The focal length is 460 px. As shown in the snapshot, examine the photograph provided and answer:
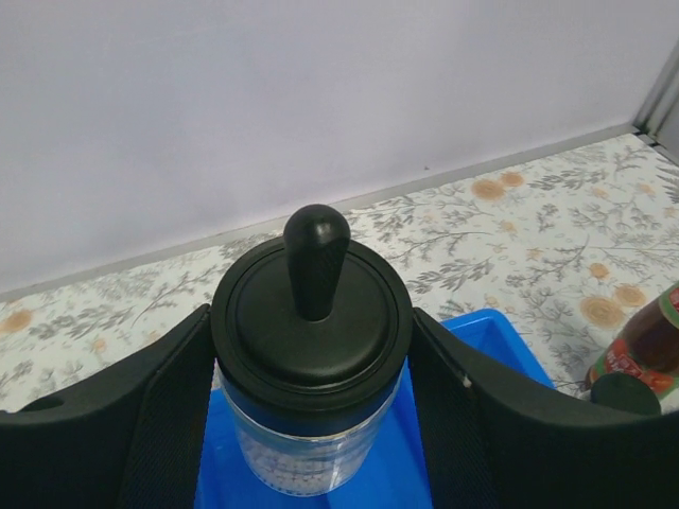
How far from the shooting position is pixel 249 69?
17.21 inches

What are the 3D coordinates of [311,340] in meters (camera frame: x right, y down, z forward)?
(-0.008, 0.024, 0.125)

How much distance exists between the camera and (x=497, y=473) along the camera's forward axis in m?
0.07

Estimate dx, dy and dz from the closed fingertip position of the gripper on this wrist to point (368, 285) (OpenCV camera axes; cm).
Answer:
(1.7, -1.1, -1.1)

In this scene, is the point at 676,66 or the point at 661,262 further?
the point at 676,66

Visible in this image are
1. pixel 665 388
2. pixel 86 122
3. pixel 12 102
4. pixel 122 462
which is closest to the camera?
pixel 122 462

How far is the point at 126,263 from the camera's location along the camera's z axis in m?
0.53

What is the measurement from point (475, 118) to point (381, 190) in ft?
0.49

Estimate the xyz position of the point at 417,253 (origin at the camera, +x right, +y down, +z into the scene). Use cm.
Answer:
(8.8, -0.1, 52.6)

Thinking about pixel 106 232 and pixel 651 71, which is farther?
pixel 651 71

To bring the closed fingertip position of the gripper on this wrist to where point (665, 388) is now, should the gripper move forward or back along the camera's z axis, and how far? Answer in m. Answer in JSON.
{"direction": "forward", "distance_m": 0.199}

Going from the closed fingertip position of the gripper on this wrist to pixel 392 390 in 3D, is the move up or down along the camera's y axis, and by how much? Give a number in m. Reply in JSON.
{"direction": "down", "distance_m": 0.019}

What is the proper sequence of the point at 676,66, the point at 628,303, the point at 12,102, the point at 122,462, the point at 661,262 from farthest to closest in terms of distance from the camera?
the point at 676,66 > the point at 661,262 > the point at 628,303 > the point at 12,102 > the point at 122,462

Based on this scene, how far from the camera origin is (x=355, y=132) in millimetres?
539

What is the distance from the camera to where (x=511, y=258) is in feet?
1.70

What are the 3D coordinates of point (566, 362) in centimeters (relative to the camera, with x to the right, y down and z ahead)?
(21.2, 10.1, 43.3)

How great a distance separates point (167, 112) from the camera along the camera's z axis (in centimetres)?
43.8

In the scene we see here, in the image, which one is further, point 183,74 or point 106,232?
point 106,232

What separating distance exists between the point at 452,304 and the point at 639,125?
1.566ft

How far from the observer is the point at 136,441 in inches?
3.03

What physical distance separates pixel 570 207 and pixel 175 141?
0.47 meters

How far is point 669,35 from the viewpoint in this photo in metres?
0.61

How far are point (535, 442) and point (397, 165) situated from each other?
560mm

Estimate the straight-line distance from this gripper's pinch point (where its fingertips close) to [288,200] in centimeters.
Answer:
44.2

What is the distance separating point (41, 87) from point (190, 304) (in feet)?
0.80

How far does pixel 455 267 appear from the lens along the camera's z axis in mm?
511

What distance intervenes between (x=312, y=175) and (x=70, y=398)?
502mm
